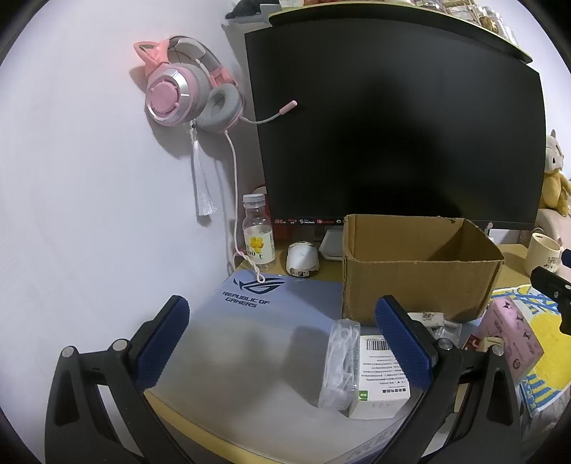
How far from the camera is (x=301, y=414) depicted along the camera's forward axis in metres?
0.158

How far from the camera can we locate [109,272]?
0.213m

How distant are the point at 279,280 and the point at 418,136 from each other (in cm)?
34.1

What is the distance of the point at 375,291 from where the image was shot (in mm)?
231

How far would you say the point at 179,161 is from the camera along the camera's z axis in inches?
13.01

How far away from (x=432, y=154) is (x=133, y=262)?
0.475m

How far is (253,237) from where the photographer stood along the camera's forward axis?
0.404 m

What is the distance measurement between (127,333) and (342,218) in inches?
15.21

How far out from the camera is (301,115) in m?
0.305

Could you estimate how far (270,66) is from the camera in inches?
10.79

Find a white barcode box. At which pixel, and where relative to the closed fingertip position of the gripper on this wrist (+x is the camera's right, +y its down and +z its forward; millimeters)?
(378, 386), offset (80, 91, 6)

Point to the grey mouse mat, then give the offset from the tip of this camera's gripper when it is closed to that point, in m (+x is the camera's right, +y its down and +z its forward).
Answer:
(250, 343), offset (-0.041, 0.107, 0.128)

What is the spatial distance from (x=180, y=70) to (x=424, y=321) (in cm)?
41.4

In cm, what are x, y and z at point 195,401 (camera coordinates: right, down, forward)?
(-9.3, 18.1, 17.2)

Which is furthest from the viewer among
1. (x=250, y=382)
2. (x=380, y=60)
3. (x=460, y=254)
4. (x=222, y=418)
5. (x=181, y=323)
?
(x=460, y=254)

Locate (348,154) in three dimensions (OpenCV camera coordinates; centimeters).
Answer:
(10.4, -12.3, 31.7)

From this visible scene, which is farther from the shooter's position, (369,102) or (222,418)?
(369,102)

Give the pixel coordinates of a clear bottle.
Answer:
(258, 236)

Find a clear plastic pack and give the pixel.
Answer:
(341,361)

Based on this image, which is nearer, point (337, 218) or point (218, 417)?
point (218, 417)

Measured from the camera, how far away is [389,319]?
0.085 meters
